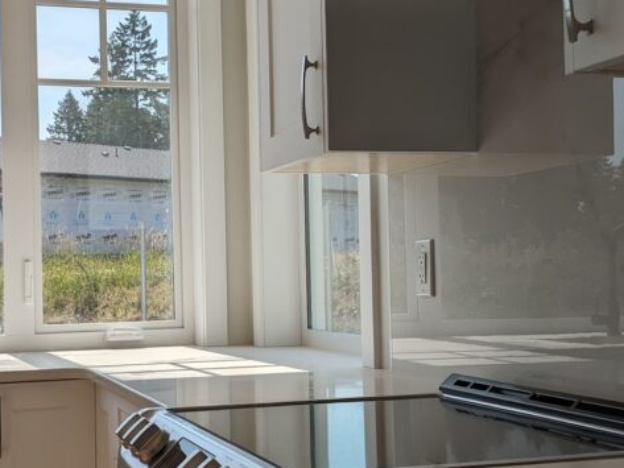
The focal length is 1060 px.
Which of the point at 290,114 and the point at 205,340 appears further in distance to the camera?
the point at 205,340

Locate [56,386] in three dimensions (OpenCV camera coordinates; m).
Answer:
(-0.70, 0.42, 2.87)

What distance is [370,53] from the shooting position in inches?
80.0

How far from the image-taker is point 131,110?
12.4 ft

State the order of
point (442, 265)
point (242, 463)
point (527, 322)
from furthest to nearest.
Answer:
point (442, 265), point (527, 322), point (242, 463)

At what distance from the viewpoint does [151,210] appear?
3.77 m

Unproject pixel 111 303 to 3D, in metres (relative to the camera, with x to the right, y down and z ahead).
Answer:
(-0.70, 0.25, 3.69)

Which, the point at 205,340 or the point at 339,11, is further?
the point at 205,340

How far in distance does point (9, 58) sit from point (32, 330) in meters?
0.94

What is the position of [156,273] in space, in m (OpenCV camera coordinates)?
(-0.56, 0.14, 3.76)

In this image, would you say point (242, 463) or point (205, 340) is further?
point (205, 340)

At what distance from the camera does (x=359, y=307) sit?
3200 mm

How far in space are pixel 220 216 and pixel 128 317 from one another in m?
0.48

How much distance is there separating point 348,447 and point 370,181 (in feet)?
4.33

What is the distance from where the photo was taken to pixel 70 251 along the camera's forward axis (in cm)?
365

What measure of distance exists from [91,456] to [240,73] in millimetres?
1508

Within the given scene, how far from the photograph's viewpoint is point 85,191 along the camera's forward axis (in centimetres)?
369

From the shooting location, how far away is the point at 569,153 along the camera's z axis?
1809 millimetres

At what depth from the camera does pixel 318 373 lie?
2.56 metres

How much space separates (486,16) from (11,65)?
2.06 m

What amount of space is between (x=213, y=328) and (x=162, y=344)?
0.67 feet

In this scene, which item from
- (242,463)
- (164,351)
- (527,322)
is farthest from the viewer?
(164,351)

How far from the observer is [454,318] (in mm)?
2240
